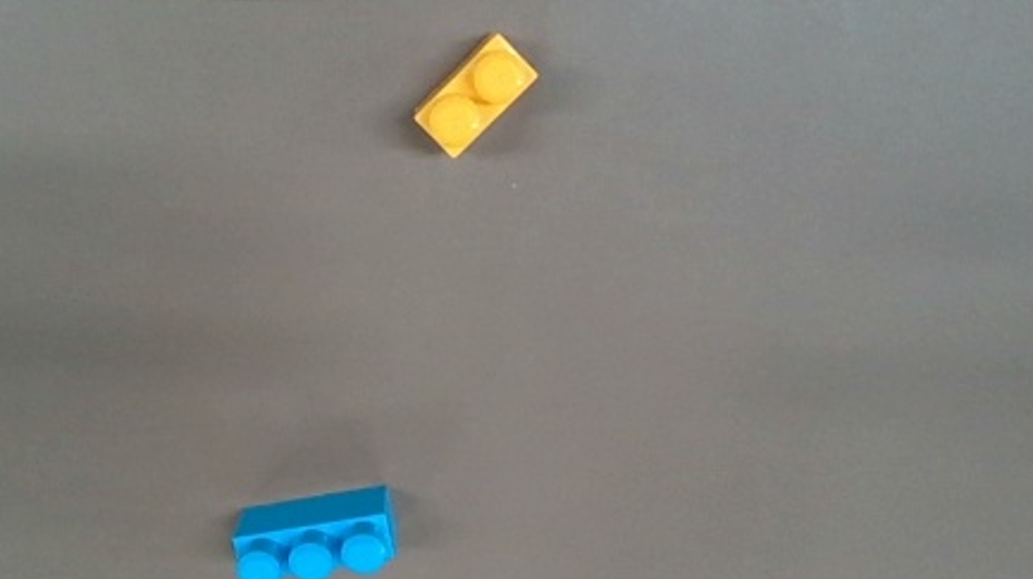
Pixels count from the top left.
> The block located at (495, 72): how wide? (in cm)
About 3.2 cm.
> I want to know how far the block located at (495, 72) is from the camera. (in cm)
About 47.8 cm.
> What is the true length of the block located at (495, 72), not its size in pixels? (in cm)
About 6.2 cm.
